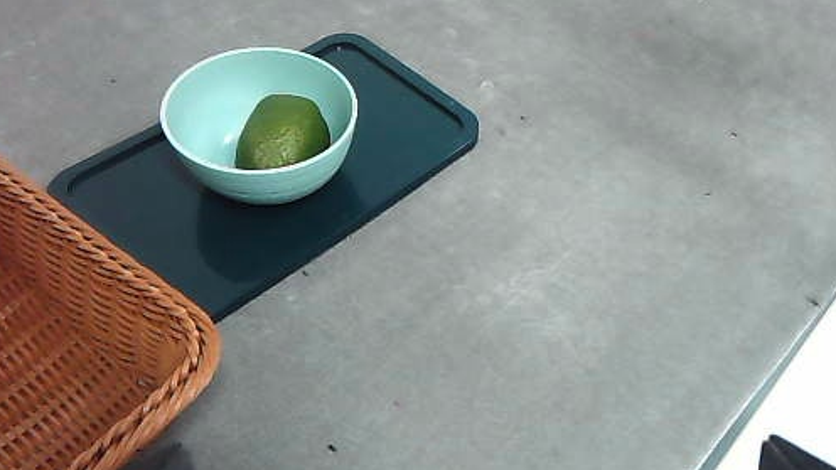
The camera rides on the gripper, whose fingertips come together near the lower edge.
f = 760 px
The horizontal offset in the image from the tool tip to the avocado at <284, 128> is 0.131m to the left.
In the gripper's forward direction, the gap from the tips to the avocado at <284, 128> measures 0.405m.
